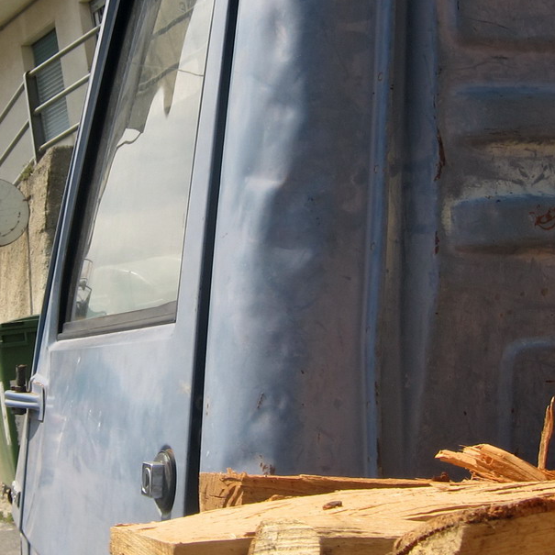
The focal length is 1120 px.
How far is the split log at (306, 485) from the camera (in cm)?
121.3
